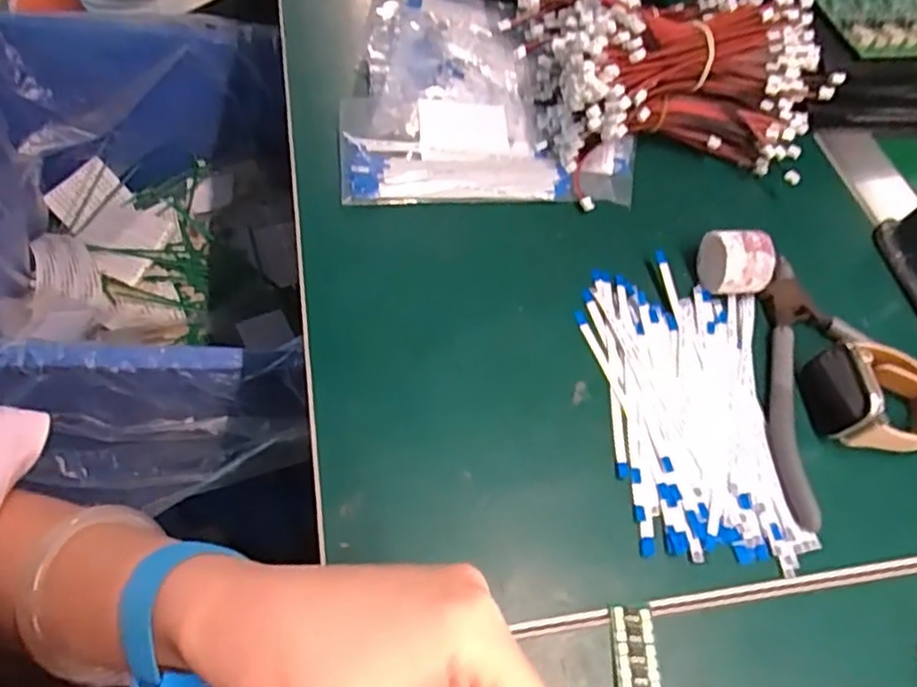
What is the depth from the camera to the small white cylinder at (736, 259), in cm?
35.9
